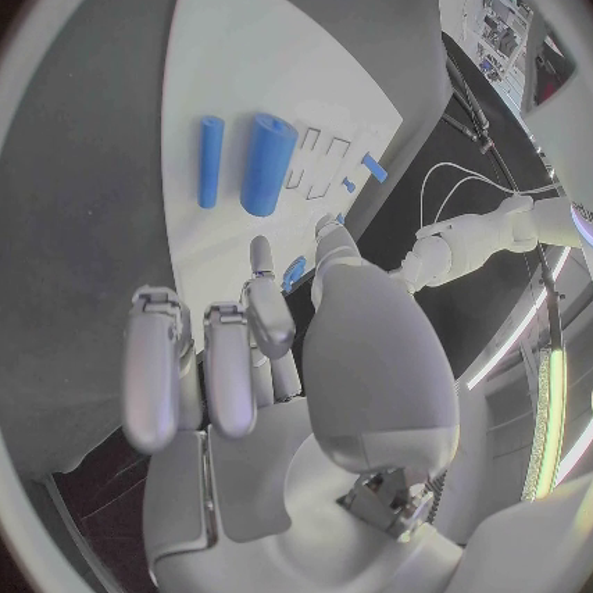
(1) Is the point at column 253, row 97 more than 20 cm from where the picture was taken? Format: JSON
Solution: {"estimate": false}
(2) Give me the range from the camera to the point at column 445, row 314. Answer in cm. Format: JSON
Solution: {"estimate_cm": 81.5}
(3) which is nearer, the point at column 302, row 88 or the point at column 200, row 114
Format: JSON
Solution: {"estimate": "point at column 200, row 114"}
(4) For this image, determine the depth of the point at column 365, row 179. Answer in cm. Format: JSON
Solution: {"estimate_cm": 34.4}
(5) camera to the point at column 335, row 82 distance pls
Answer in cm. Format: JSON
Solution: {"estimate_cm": 12.3}
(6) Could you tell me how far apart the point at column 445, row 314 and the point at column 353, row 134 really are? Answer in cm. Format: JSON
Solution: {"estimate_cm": 98.2}
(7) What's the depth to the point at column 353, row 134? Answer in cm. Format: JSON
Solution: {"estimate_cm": 19.9}
